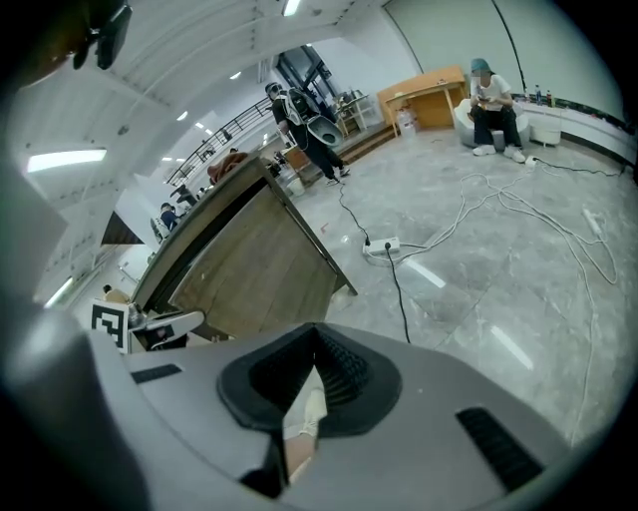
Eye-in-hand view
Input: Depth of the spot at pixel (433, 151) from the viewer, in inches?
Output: Roughly 54.3 inches.
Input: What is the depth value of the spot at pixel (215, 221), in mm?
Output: Depth: 396 millimetres.
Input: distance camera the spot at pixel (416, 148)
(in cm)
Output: Estimated at 163.9 centimetres.
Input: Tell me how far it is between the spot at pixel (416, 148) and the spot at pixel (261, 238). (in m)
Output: That's roughly 2.413 metres.
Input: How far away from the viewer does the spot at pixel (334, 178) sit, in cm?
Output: About 217.8 centimetres.
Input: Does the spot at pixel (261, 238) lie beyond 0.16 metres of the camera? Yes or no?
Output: yes
